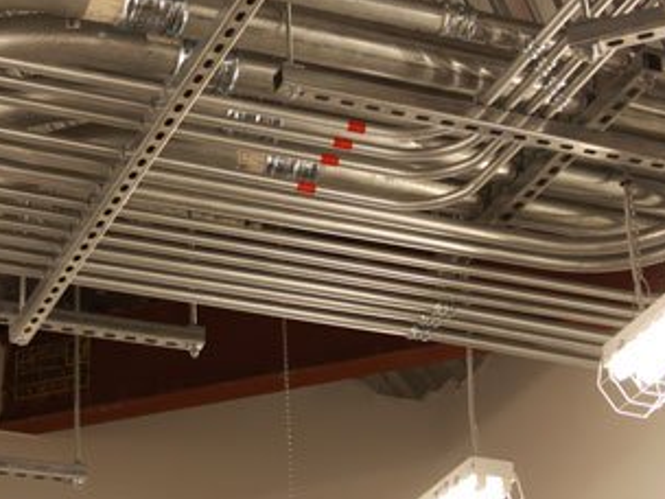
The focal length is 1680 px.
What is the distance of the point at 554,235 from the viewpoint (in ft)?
14.7

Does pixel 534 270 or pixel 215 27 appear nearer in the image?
pixel 215 27

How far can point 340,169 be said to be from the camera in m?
4.07

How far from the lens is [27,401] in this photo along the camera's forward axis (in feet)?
21.0

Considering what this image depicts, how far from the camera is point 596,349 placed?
4659 mm

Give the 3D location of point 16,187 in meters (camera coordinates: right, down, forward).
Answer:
(-0.76, -0.15, 4.01)

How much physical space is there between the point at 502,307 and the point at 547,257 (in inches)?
9.1

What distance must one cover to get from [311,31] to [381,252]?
648mm

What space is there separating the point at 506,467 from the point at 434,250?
0.61 meters

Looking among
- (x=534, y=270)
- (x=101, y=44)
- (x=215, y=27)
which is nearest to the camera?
(x=215, y=27)

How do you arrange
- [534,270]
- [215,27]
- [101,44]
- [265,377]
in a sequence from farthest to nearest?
1. [265,377]
2. [534,270]
3. [101,44]
4. [215,27]

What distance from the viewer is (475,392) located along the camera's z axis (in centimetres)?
685

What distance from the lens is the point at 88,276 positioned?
4.22 meters

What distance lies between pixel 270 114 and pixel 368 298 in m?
0.77

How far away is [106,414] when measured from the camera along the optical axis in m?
6.30

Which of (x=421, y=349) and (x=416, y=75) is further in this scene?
(x=421, y=349)

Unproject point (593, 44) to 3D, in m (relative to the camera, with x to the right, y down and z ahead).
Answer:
(0.52, -0.41, 3.34)

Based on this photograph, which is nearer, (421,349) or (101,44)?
(101,44)

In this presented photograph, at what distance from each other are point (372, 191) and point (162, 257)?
1.81ft

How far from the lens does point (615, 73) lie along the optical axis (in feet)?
13.2

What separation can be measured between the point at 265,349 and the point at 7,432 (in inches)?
42.4

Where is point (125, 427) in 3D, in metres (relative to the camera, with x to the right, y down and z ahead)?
(-0.82, 0.70, 6.63)

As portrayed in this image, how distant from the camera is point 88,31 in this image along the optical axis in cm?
381
